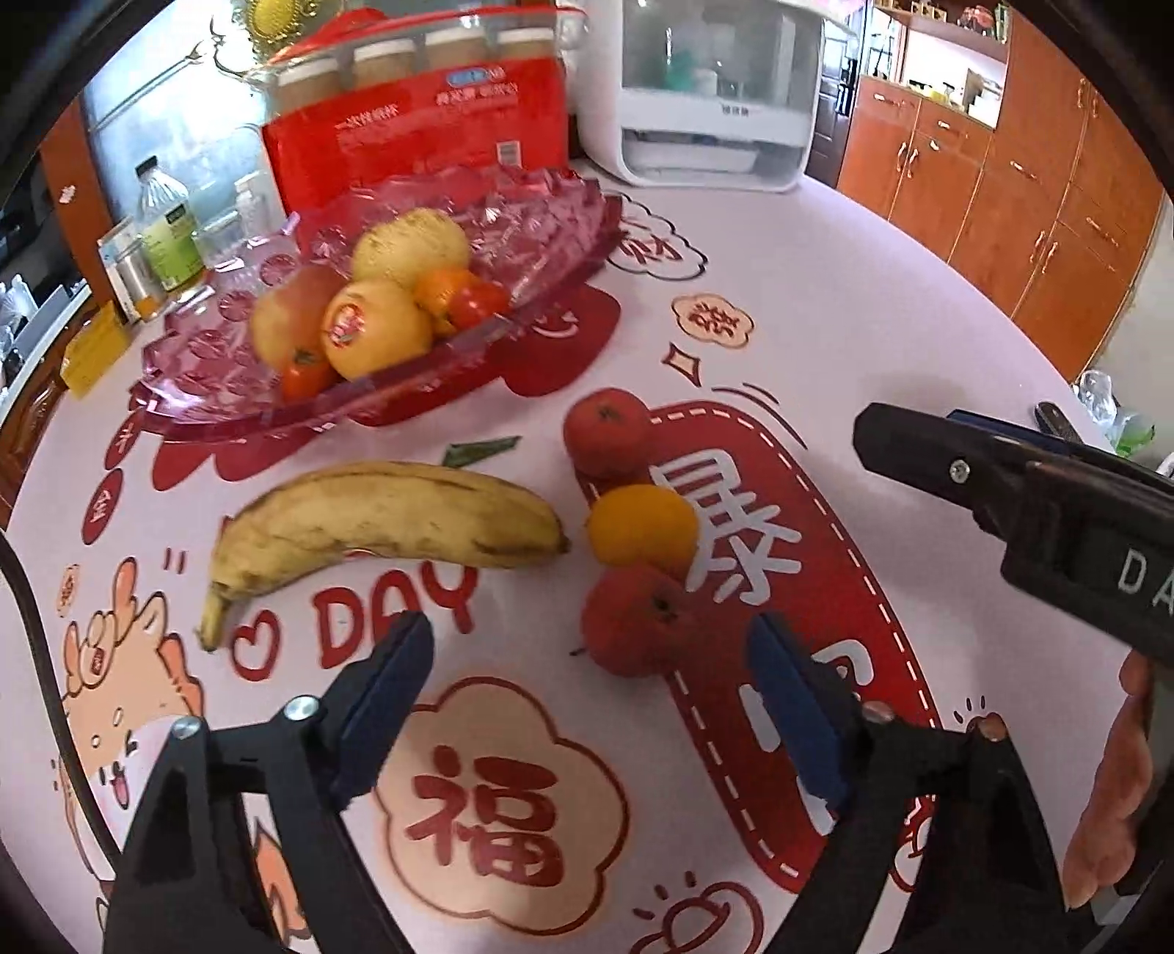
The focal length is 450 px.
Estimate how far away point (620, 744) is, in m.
0.127
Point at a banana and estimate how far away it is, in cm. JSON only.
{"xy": [413, 511], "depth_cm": 13.9}
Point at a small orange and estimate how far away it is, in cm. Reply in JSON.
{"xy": [642, 521], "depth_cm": 14.1}
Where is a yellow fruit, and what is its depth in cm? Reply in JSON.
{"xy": [373, 326], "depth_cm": 17.1}
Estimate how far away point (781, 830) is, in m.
0.106
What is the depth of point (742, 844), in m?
0.105
